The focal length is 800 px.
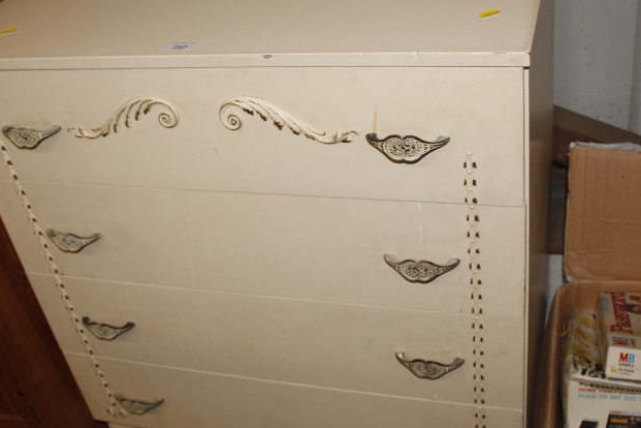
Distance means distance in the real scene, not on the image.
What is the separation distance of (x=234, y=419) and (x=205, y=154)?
57 cm

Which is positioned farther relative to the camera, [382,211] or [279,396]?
[279,396]

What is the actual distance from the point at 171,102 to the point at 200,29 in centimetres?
10

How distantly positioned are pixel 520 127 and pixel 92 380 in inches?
37.2

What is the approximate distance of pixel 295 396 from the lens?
4.37ft

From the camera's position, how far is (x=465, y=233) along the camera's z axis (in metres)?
1.03

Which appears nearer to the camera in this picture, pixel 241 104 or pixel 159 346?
pixel 241 104

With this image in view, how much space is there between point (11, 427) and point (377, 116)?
1.05 meters

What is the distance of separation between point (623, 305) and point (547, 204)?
22 centimetres

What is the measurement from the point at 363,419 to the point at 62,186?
0.60m

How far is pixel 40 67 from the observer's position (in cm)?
104

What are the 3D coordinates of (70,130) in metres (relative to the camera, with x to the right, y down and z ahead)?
(-0.35, -0.11, 1.10)

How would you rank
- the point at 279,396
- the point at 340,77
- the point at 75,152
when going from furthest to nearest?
the point at 279,396 → the point at 75,152 → the point at 340,77

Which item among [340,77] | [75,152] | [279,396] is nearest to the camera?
[340,77]

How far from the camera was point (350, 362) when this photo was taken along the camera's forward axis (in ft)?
4.07

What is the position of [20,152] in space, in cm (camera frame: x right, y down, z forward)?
(-44, -9, 116)

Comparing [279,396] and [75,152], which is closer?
[75,152]

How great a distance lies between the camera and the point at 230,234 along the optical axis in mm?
1148

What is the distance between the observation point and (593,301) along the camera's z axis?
1.51 m

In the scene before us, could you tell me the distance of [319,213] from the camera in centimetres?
108

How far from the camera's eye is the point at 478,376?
1184 millimetres

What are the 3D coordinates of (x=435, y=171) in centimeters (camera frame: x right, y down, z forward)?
(14, -5, 99)

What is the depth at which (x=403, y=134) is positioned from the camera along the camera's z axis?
3.17ft
